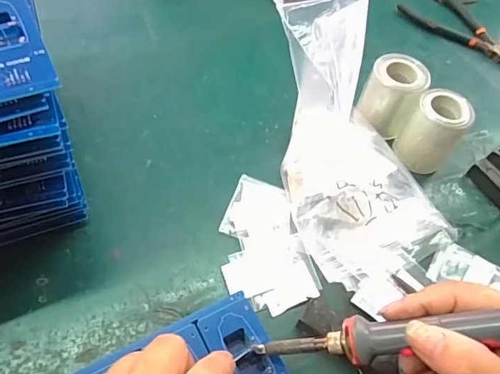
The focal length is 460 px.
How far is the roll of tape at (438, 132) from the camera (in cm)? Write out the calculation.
Edge pixels: (456, 92), (409, 171)
Real span: about 8.3 cm
Span in pixels = sqrt((456 - 409)^2 + (171 - 92)^2) = 92 px
Depth = focal length * real span / span in pixels = 460 * 8.3 / 92 = 41.5 cm
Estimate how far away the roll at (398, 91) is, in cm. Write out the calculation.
Edge pixels: (413, 58), (369, 125)
Real span: about 7.6 cm
Span in pixels = sqrt((413 - 369)^2 + (125 - 58)^2) = 80 px
Depth = focal length * real span / span in pixels = 460 * 7.6 / 80 = 43.7 cm
